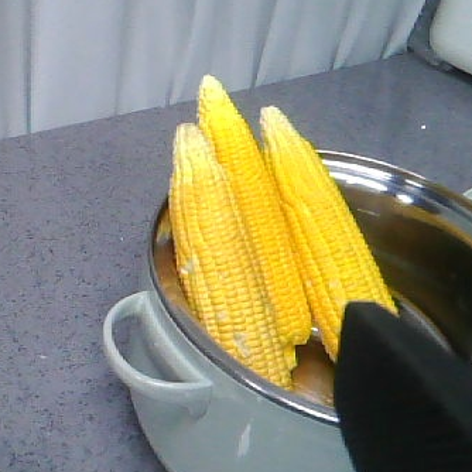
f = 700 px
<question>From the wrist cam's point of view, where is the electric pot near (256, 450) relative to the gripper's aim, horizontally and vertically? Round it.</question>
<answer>Shift it 6 centimeters right and 18 centimeters down.</answer>
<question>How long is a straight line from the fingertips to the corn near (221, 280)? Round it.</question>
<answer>The corn near (221, 280) is 28 centimeters away.</answer>
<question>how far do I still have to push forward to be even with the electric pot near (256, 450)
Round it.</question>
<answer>Looks like 18 centimeters.</answer>
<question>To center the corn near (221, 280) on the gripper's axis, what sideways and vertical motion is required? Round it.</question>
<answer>Shift 5 centimeters right and 13 centimeters down.</answer>
